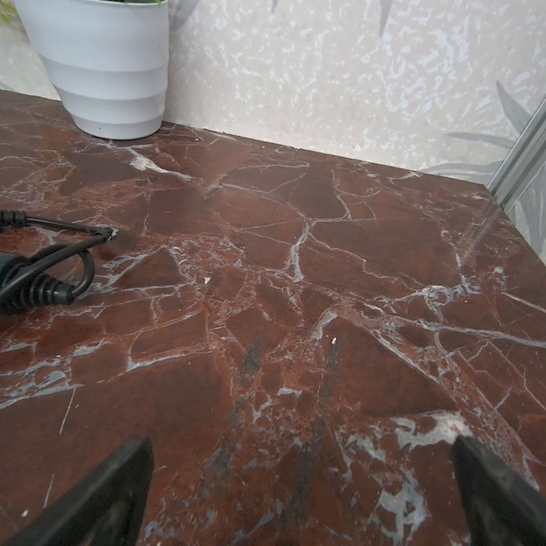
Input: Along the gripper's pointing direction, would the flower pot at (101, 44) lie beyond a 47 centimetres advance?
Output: no
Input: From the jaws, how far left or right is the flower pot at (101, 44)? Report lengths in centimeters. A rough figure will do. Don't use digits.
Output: seventeen centimetres left
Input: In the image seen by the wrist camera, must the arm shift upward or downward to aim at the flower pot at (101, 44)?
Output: up
